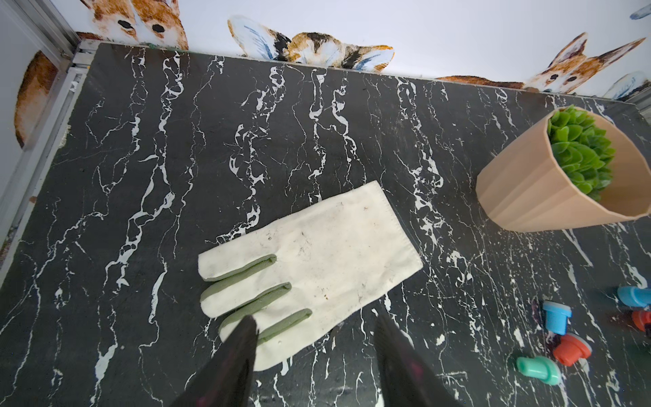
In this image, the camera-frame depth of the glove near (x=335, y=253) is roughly twenty-nine centimetres.
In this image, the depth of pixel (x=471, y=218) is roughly thirty-five centimetres.
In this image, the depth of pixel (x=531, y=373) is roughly twenty-seven centimetres.
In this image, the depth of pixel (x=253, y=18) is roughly thirty-six centimetres.
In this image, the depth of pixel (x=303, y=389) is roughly twenty-four centimetres.
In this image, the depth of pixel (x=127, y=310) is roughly twenty-four centimetres.
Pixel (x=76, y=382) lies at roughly twenty-one centimetres from the camera.
